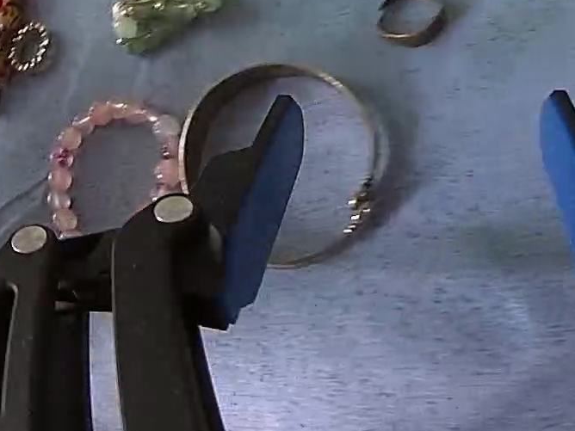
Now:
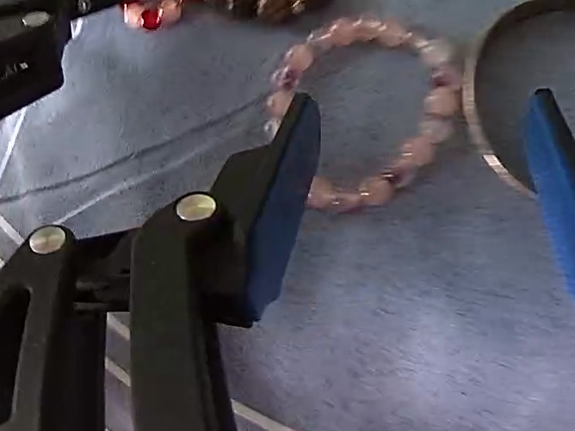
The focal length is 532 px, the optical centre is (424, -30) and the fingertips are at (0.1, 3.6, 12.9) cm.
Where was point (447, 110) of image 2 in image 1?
[170, 179]
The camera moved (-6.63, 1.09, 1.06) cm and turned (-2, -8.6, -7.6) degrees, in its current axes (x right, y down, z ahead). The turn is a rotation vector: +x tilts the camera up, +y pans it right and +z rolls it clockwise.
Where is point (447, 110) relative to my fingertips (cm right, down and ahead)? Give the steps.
In image 1: (170, 179)
Lens distortion: too large to triangulate
Depth ≈ 13.9 cm
Right of the camera = (x − centre x) × depth ÷ focal length = (447 − 424) × 13.9 ÷ 532 = 0.6 cm
Down from the camera = (y − centre y) × depth ÷ focal length = (110 − (-30)) × 13.9 ÷ 532 = 3.7 cm
Offset = (right, down, depth) − fingertips = (0.6, 3.7, 13.9) − (0.1, 3.6, 12.9) = (0.5, 0.1, 1.0) cm
Between the fingers? maybe
